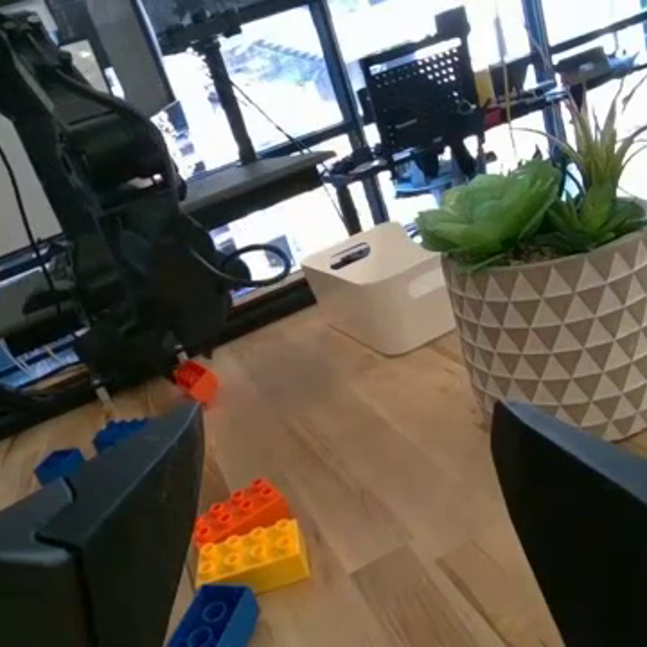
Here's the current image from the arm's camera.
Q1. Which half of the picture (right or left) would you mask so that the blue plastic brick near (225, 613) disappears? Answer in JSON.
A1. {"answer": "left"}

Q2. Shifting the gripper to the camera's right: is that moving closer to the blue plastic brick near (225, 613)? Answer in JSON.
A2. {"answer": "no"}

